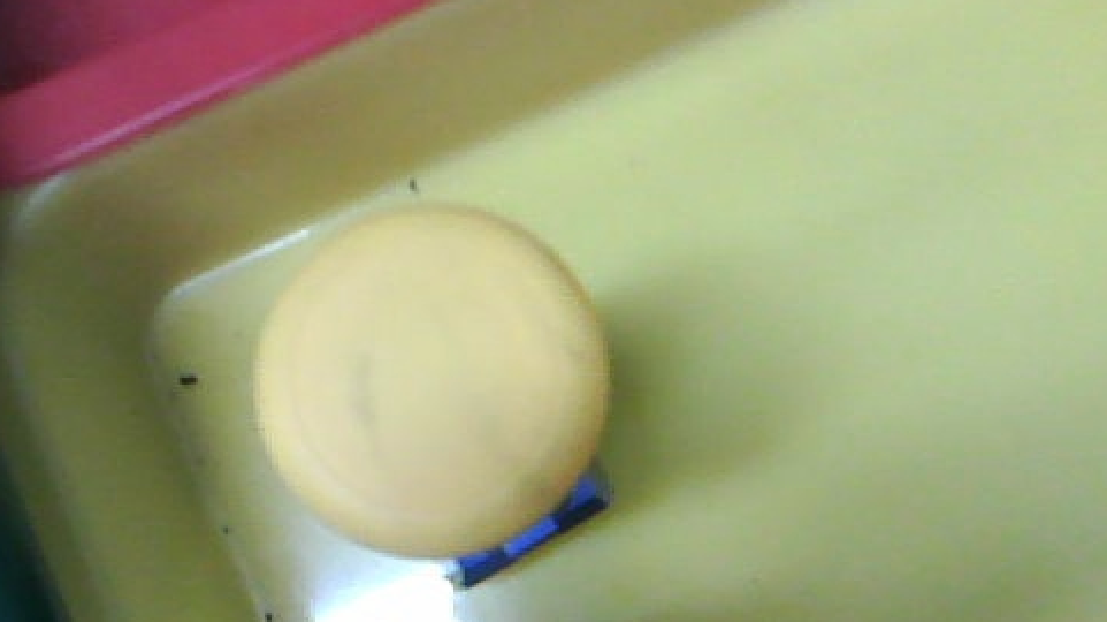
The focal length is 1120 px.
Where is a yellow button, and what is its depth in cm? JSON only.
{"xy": [433, 360], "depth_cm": 11.8}
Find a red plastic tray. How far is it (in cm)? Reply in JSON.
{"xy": [8, 56], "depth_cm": 20.3}
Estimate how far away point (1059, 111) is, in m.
0.19
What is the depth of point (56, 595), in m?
0.14
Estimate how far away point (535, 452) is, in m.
0.12
